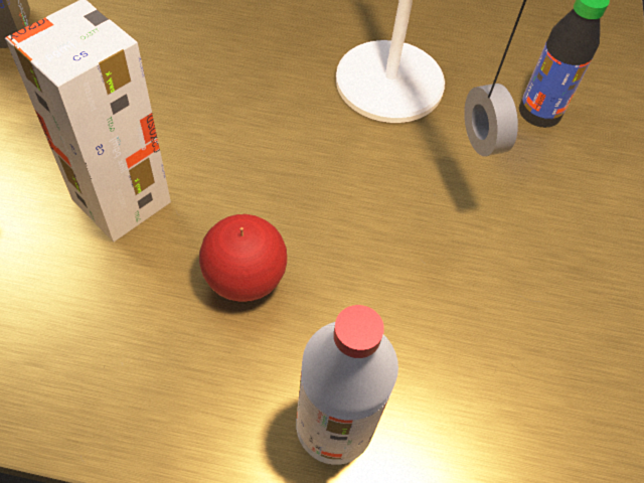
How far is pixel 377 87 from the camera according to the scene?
0.771 m

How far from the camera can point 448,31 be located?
85.2cm

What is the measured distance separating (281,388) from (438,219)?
24.0 centimetres

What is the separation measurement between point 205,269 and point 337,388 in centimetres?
20.1

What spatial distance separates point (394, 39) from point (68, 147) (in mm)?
364

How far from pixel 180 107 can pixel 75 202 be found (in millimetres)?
164

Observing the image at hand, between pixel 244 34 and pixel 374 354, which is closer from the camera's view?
pixel 374 354

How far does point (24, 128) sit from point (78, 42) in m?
0.259

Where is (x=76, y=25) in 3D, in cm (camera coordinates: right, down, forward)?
(-18.7, -16.5, 51.7)

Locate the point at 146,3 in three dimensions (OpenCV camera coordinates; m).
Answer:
(-0.219, -0.297, 0.846)

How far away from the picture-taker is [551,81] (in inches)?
28.27

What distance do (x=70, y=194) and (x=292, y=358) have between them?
27.5 centimetres

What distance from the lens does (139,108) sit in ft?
1.837

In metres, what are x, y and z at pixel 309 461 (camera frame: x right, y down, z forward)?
(-0.010, 0.179, 0.553)

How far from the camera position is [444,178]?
28.46 inches

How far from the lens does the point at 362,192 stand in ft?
2.316

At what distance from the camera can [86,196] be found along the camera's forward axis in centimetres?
62.3

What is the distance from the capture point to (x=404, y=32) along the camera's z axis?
0.724 meters

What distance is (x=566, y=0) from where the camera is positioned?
900 mm
